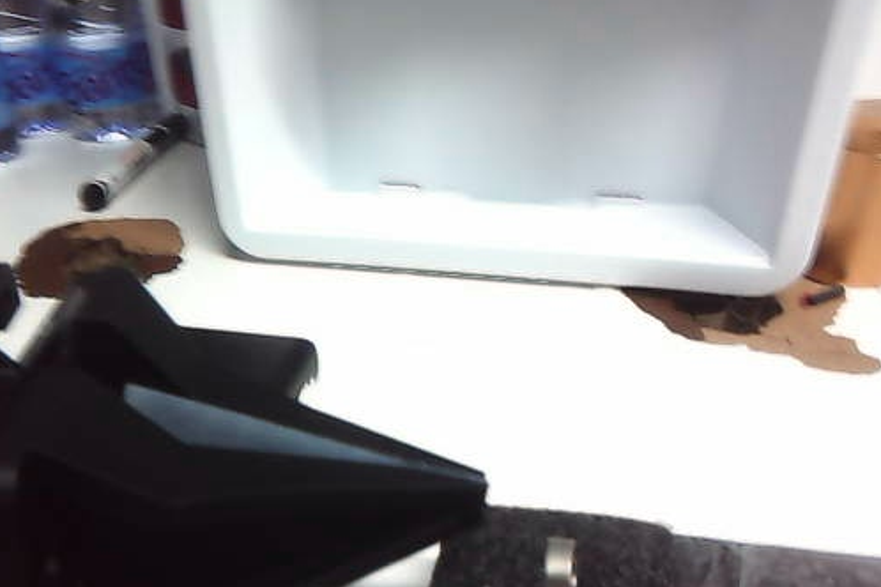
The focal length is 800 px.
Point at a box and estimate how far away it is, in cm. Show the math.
Location: (623, 129)
Edge pixels: (206, 132), (842, 132)
Apparent span = 842 - 206 = 636 px
True span ≈ 24.2 cm
Distance from the camera = focal length × true span / apparent span = 800 × 24.2 / 636 = 30.4 cm
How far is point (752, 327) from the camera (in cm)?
30.2
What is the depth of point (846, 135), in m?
0.30
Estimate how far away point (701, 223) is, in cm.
33.1
